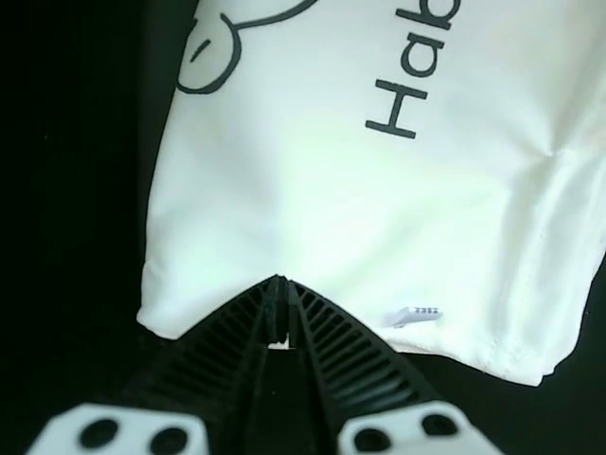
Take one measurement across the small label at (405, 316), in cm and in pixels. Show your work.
Physical size ~ 2.1 cm
Edges: (383, 321), (439, 310)
Apparent size = sqrt((439 - 383)**2 + (321 - 310)**2) = 57 px
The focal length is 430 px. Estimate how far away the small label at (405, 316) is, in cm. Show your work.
Depth = focal length * physical size / apparent size = 430 * 2.1 / 57 = 15.8 cm
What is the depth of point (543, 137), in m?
0.145
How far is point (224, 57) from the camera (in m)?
0.135
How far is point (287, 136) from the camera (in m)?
0.140
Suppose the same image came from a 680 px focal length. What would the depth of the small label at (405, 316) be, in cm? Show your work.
Depth = focal length * physical size / apparent size = 680 * 2.1 / 57 = 25.1 cm
